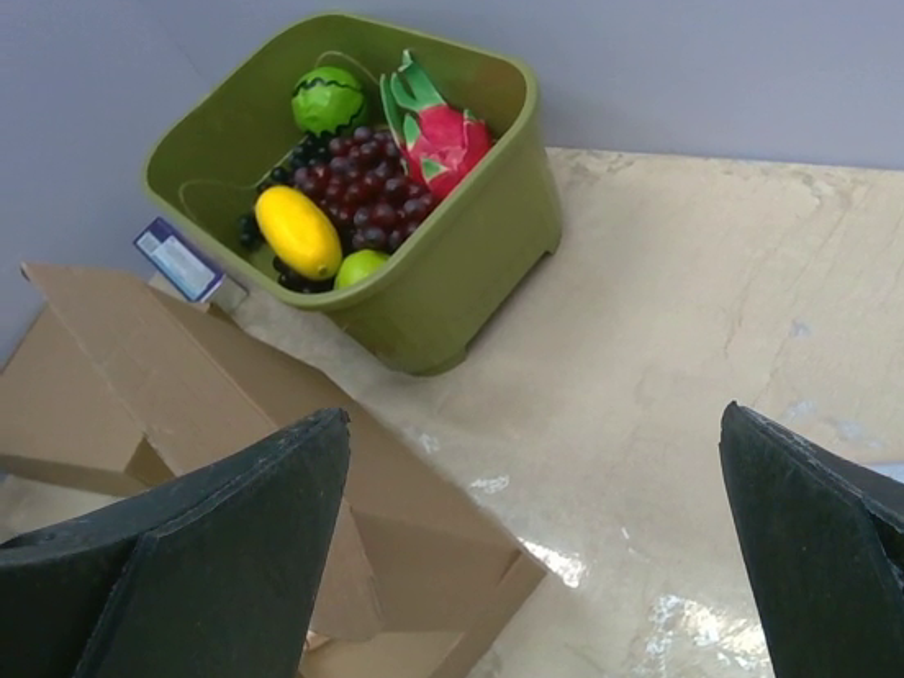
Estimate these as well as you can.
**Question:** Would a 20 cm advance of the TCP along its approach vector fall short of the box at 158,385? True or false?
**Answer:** false

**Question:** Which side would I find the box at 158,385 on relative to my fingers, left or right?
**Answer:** I'd say left.

